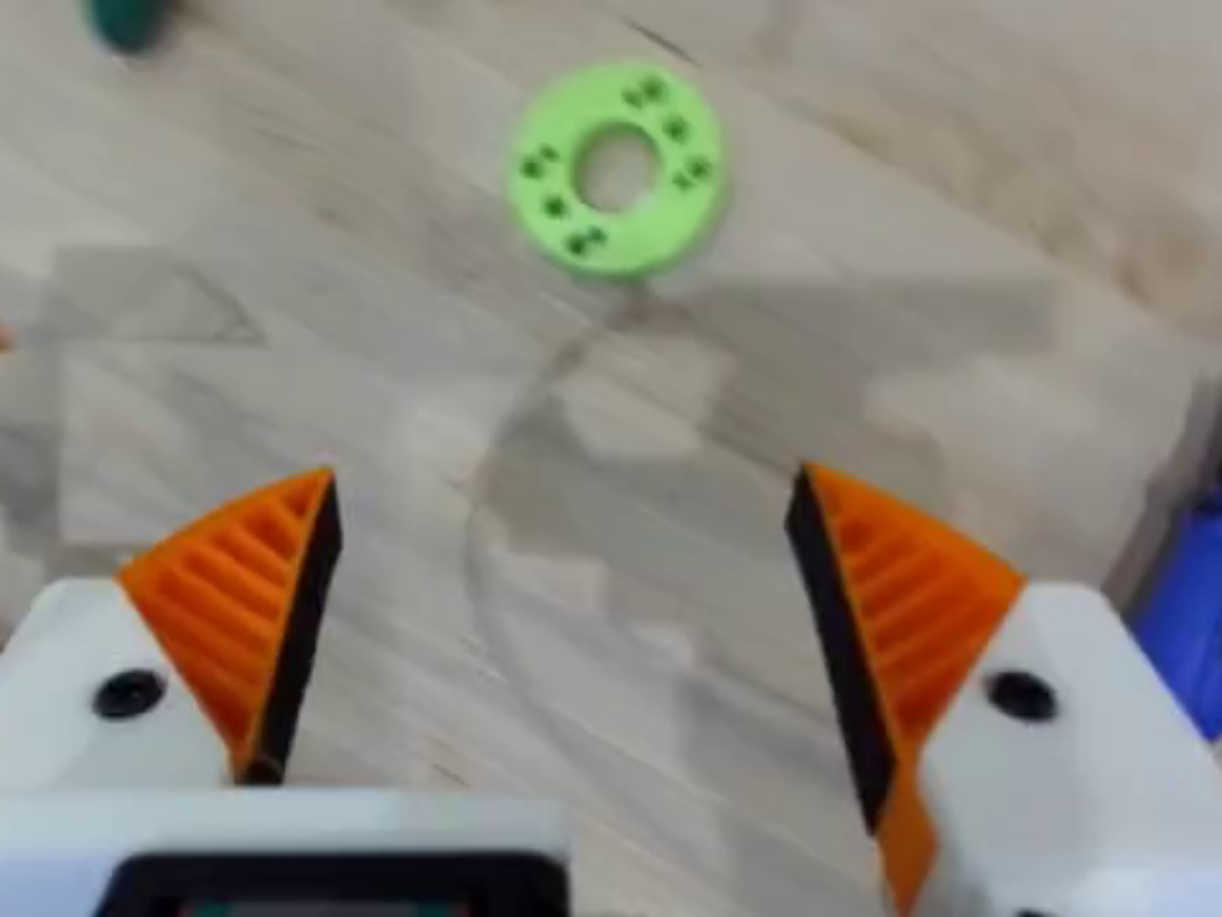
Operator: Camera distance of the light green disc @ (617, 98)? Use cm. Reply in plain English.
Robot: The camera sees the light green disc @ (617, 98) at a depth of 38.1 centimeters.
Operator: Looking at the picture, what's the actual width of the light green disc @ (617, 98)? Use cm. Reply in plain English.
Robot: Edge to edge, the light green disc @ (617, 98) spans 8.7 centimeters.
